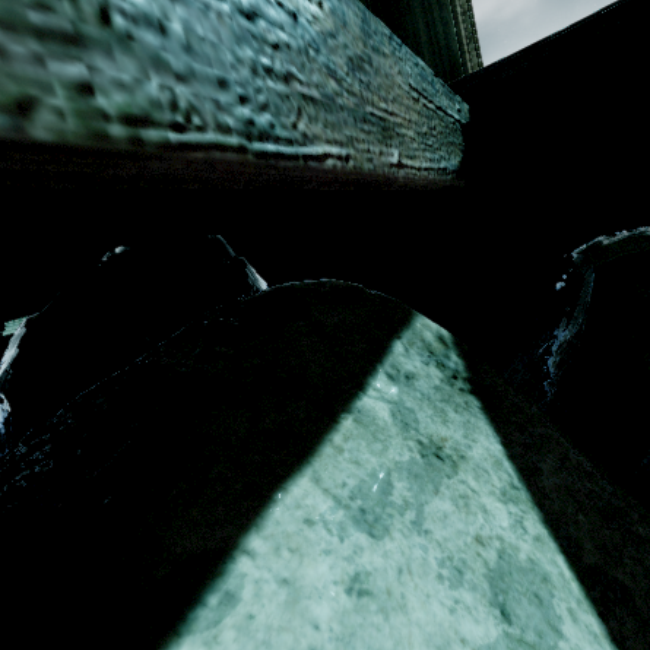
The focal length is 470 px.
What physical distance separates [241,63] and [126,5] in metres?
0.27

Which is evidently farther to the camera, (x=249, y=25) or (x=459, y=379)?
(x=459, y=379)

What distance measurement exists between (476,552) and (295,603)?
57 cm

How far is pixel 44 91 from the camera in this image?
0.54 m

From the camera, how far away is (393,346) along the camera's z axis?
1.97 metres

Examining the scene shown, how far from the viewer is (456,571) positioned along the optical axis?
3.78 ft

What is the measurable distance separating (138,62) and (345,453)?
1.08 meters

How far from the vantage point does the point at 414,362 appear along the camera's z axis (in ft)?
6.29

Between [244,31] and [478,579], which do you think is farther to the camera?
[478,579]

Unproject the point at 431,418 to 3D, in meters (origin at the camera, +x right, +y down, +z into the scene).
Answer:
(0.39, 0.35, 1.68)

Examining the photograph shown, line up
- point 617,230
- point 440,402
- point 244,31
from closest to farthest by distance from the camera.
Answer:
point 244,31 → point 440,402 → point 617,230

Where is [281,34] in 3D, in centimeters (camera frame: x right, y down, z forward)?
(-10, -64, 109)

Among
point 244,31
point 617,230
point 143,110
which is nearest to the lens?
point 143,110

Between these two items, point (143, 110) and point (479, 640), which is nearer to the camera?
point (143, 110)

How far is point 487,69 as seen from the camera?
3962mm

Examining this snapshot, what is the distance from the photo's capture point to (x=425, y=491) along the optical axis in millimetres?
1356

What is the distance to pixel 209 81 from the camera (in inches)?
32.4

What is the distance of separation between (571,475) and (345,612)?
1.15 metres

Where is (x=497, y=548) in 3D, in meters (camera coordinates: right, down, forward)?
(0.49, 0.64, 1.28)

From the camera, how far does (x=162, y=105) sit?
2.33 feet

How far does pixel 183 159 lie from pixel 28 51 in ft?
0.74

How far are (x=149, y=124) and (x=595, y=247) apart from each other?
305 centimetres

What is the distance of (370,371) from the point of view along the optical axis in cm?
178
